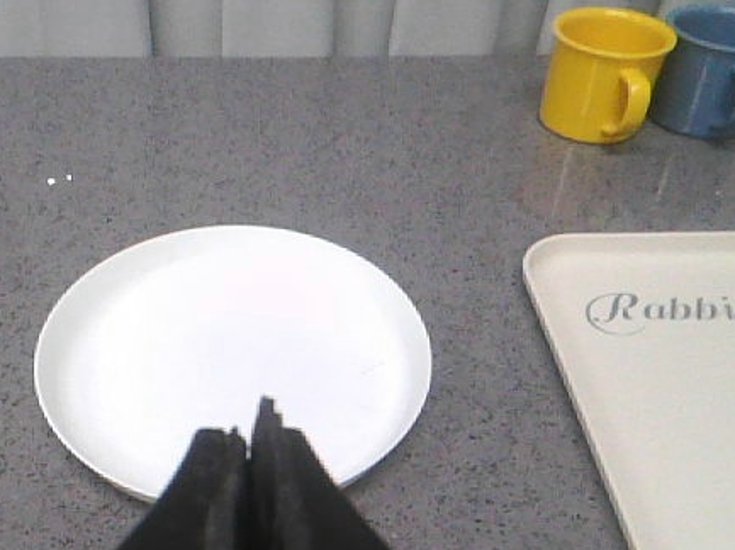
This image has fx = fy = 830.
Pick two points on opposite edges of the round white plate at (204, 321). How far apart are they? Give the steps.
Physical span: about 18.4 cm
Opposite edges: (34, 374), (428, 343)
Span in the image = sqrt((428 - 34)^2 + (374 - 343)^2) = 395 px
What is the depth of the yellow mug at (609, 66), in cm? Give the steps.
Physical span: about 9.1 cm
Opposite edges: (598, 142), (618, 10)
Span in the image = sqrt((618 - 598)^2 + (142 - 10)^2) = 134 px
Depth = focal length * physical span / span in the image = 830 * 9.1 / 134 = 56.4 cm
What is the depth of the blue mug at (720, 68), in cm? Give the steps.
Physical span: about 9.3 cm
Opposite edges: (707, 138), (733, 5)
Span in the image = sqrt((733 - 707)^2 + (138 - 5)^2) = 136 px
Depth = focal length * physical span / span in the image = 830 * 9.3 / 136 = 56.8 cm
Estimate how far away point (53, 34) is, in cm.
65.7
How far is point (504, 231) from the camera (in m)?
0.490
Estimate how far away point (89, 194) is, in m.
0.526
